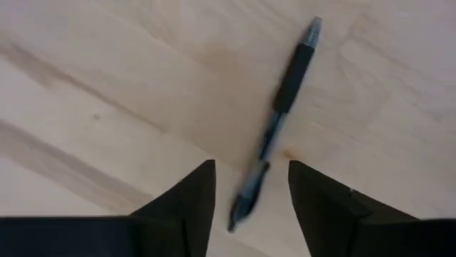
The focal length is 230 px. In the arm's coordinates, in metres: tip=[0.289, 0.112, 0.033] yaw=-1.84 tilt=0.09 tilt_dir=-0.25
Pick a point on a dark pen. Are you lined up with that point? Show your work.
Dark pen: pixel (274, 123)
Where the gripper would land: (244, 133)
Offset right in the image ≈ 0.022 m
Offset up in the image ≈ 0.008 m
Image right, in the arm's axes = (cos(yaw), sin(yaw)) = (cos(-1.84), sin(-1.84)) = (-0.266, -0.964)
Image up, in the arm's axes = (-sin(yaw), cos(yaw)) = (0.964, -0.266)
Move = offset right × image right + offset up × image up = 0.022 × (-0.266, -0.964) + 0.008 × (0.964, -0.266) = (0.002, -0.023) m
New position = tip + move = (0.289, 0.112) + (0.002, -0.023) = (0.291, 0.089) m
Distance to move = √(0.002² + (-0.023)²) = 0.023 m
Lined up (within 0.02 m)? 0.023 ≥ 0.02, so no
